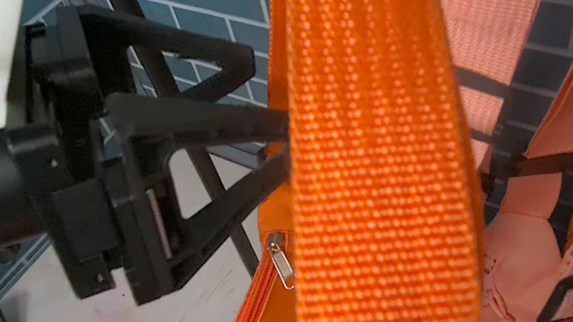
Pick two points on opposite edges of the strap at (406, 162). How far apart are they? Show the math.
Physical size ≈ 2.8 cm
Edge pixels: (293, 170), (471, 158)
Size in the image = √((471 − 293)² + (170 − 158)²) = 178 px
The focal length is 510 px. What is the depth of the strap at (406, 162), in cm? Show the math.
Depth = focal length × physical size / size in the image = 510 × 2.8 / 178 = 8.0 cm
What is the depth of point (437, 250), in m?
0.076
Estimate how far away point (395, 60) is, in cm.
8.0
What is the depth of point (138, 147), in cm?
17.0
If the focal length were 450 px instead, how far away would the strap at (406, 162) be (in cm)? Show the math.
Depth = focal length × physical size / size in the image = 450 × 2.8 / 178 = 7.1 cm
